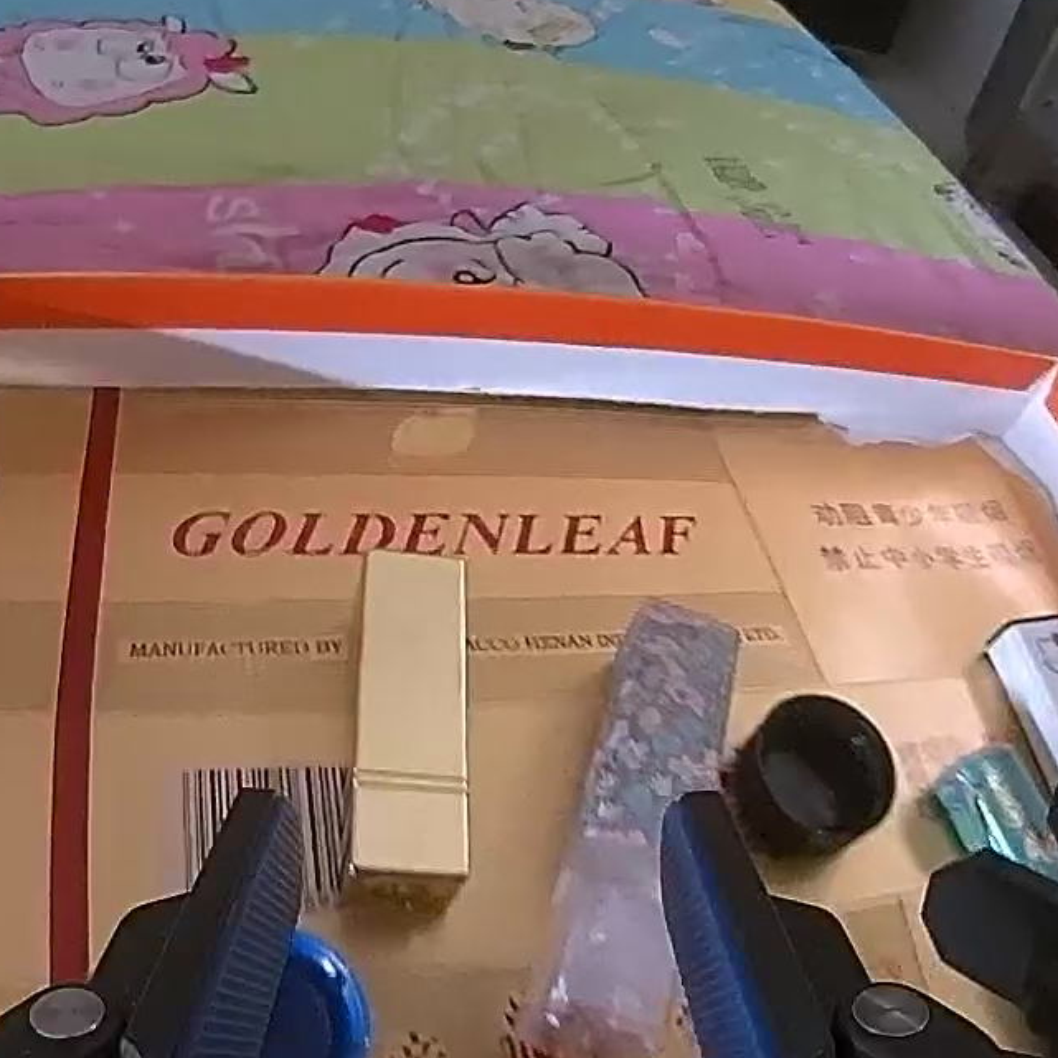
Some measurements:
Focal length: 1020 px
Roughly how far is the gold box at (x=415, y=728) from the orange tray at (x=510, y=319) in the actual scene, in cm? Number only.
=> 10.7
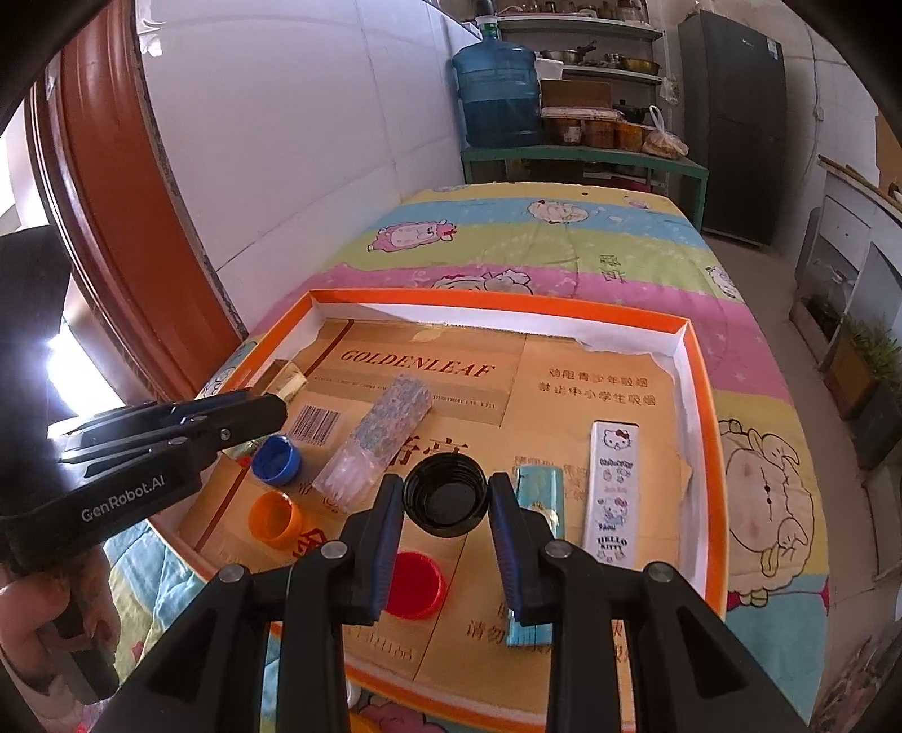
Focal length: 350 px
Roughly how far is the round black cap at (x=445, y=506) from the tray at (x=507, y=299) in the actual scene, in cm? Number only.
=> 15.6
